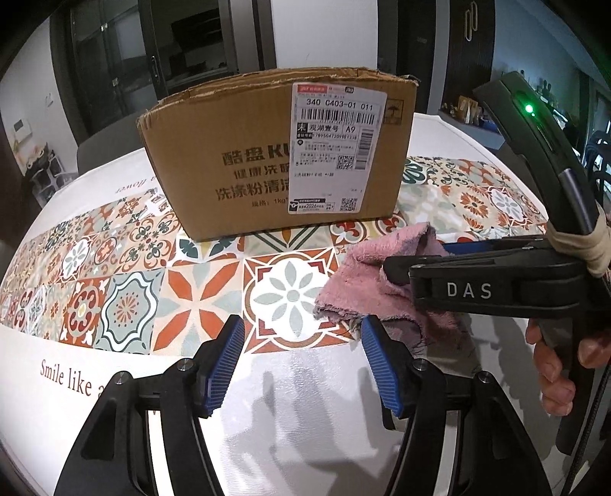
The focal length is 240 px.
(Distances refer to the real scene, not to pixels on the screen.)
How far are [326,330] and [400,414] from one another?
11.6cm

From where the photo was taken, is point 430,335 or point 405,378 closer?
point 405,378

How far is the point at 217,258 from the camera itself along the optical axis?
22.7cm

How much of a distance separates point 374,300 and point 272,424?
0.117 metres

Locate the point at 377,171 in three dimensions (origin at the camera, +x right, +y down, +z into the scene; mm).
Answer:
(68, -80, 196)

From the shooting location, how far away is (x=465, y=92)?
154.3 centimetres

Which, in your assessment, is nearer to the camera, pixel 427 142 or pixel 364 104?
pixel 364 104

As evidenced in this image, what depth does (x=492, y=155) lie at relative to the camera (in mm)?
368

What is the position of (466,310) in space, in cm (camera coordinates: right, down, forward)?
(6.5, 2.0, 7.6)

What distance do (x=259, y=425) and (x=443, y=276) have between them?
14.7cm

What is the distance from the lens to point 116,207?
0.319 meters

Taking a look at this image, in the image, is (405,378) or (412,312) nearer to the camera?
(405,378)

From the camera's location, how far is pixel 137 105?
1.852 metres

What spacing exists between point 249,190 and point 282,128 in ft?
0.208

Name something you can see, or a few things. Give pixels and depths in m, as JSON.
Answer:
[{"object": "white shipping label", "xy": [336, 145], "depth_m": 0.173}, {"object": "box", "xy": [274, 153], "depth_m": 0.173}]

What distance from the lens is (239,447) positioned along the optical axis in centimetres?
12.0

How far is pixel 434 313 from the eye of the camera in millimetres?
145

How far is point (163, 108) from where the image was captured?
0.126 m
